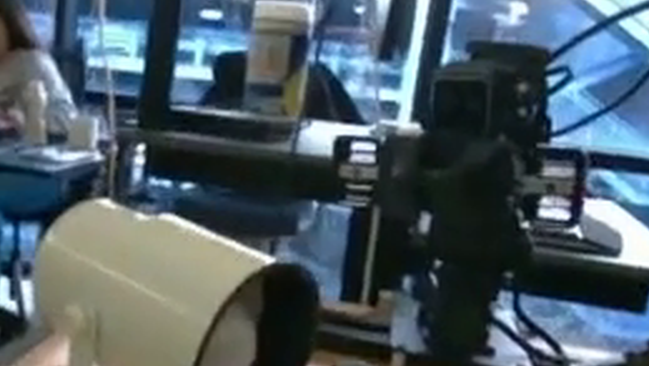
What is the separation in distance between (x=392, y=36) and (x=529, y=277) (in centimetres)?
37.3

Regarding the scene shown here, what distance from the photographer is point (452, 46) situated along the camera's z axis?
331.4 centimetres

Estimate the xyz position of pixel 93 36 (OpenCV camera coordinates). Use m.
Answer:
(-0.952, -0.604, 3.294)

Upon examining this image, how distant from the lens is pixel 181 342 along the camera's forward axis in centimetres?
40.3

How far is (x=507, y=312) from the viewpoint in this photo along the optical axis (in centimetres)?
80.4

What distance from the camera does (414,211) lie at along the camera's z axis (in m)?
0.61

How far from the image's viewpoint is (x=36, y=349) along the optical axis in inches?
24.15

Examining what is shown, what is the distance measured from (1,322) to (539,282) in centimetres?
65.4

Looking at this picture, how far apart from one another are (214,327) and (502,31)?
3051 mm

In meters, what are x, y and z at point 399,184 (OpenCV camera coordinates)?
(0.052, 0.002, 0.617)

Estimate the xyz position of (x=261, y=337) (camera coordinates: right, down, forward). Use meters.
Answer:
(-0.039, 0.093, 0.487)

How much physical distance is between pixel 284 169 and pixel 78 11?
2.53 m

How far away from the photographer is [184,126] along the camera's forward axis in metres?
1.20

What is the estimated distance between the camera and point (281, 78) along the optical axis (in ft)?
4.88

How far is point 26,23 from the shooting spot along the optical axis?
272.0 centimetres

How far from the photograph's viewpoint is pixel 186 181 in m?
1.15

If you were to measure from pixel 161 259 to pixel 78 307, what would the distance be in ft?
0.18
